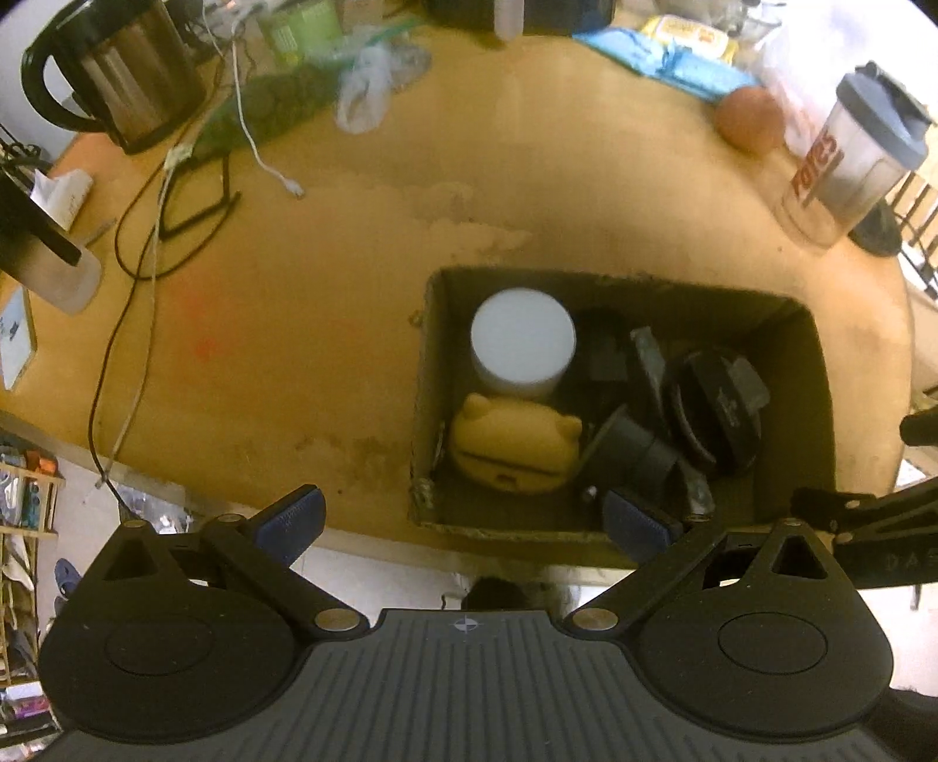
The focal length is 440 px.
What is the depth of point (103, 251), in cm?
34.5
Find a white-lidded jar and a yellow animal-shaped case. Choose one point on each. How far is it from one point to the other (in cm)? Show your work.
White-lidded jar: pixel (521, 340), depth ≈ 21.4 cm
Yellow animal-shaped case: pixel (516, 451), depth ≈ 21.2 cm
Gap in the image plane ≈ 5.5 cm
Depth gap = 21.4 − 21.2 = 0.2 cm
Total distance = √(gap in the image plane² + depth gap²) = √(5.5² + 0.2²) = 5.5 cm
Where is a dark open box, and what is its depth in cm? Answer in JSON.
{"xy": [815, 375], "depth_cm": 19.6}
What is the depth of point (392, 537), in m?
0.251
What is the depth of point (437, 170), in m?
0.337
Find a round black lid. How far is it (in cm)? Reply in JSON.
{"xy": [714, 404], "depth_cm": 21.1}
